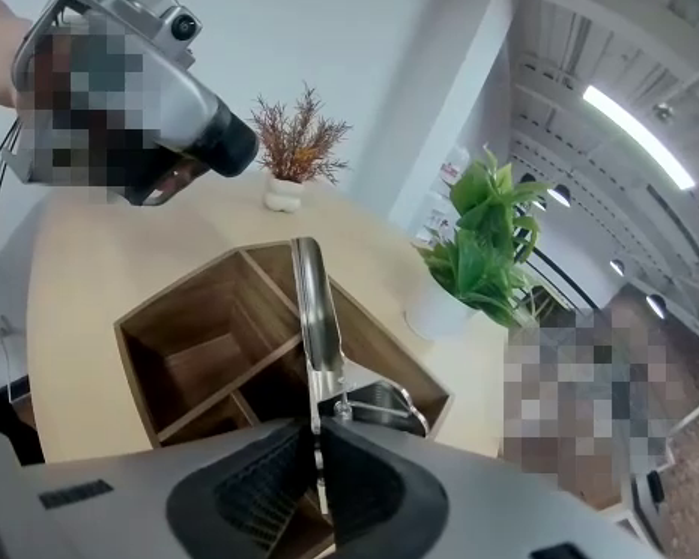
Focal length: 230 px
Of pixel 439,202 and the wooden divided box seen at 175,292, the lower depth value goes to the wooden divided box seen at 175,292.
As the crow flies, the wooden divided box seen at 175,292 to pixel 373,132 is 1.43 m.
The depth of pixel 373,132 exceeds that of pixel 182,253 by 0.95 m.
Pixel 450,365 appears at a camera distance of 0.35 m.
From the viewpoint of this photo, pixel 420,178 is 1.48 m away.
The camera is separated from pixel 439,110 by 1.13 m.
